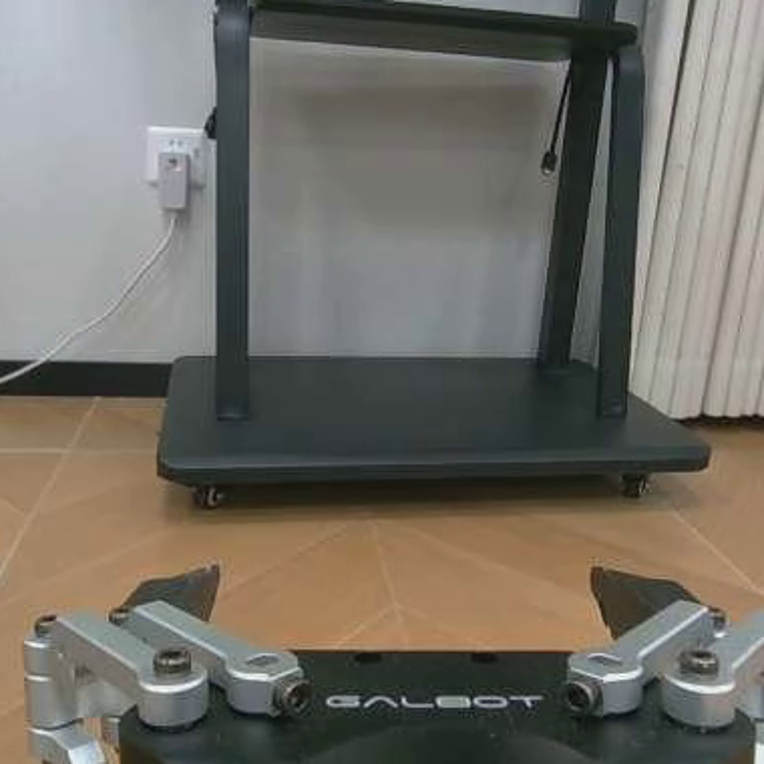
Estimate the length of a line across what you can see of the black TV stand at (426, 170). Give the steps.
Actual size ≈ 55.3 cm
Opposite edges: (423, 4), (434, 476)
Size in pixels = sqrt((434 - 423)^2 + (476 - 4)^2) = 472 px
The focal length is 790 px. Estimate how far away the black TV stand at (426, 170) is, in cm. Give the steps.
Depth = focal length * actual size / size in pixels = 790 * 55.3 / 472 = 92.6 cm
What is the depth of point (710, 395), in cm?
130.2
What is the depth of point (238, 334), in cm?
99.2
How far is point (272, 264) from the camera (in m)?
1.294
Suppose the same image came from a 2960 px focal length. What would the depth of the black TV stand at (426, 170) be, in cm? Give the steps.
Depth = focal length * actual size / size in pixels = 2960 * 55.3 / 472 = 346.8 cm
